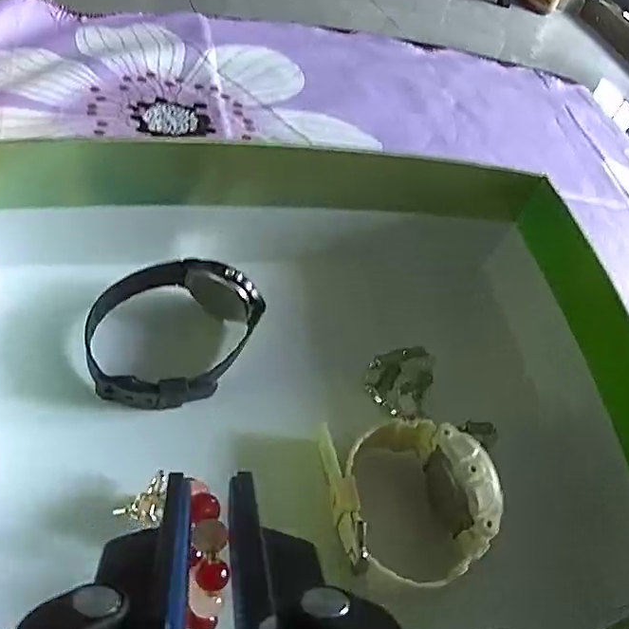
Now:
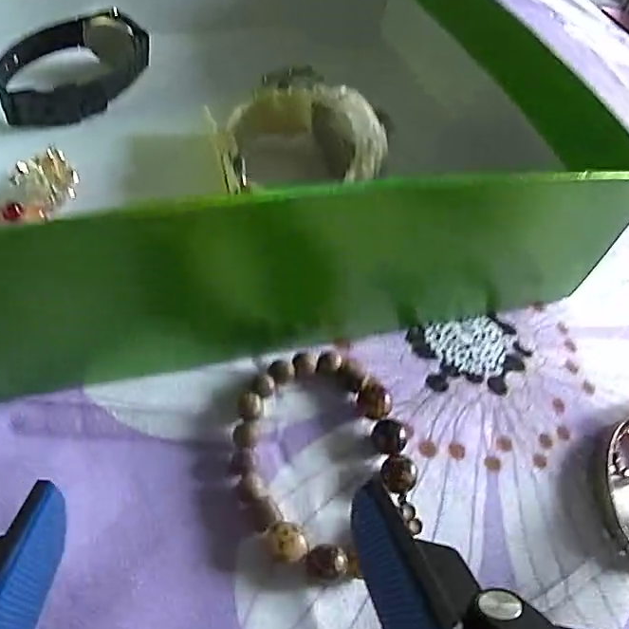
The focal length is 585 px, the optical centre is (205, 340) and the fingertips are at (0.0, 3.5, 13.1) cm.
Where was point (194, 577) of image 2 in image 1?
out of view
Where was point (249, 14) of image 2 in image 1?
[359, 249]
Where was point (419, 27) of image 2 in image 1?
[527, 276]
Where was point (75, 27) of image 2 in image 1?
[176, 269]
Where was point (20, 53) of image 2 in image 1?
[112, 300]
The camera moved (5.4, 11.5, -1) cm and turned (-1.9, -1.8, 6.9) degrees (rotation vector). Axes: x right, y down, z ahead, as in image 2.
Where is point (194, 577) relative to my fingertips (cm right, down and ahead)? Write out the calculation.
Match in image 1: out of view, so can't triangulate
Depth by eye: about 14.9 cm
Right of the camera: about -0.3 cm
Down from the camera: about 6.4 cm
From the fingertips = (right, down, depth) - fingertips = (-0.3, 6.4, 14.9) - (0.0, 3.5, 13.1) = (-0.3, 2.9, 1.8) cm
Between the fingers? no
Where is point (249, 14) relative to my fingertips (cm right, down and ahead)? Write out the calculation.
Match in image 1: (359, 249)
Lens distortion: too large to triangulate
Depth by eye: about 28.3 cm
Right of the camera: about 2.4 cm
Down from the camera: about -17.8 cm
From the fingertips = (right, down, depth) - fingertips = (2.4, -17.8, 28.3) - (0.0, 3.5, 13.1) = (2.4, -21.3, 15.2) cm
Between the fingers? no
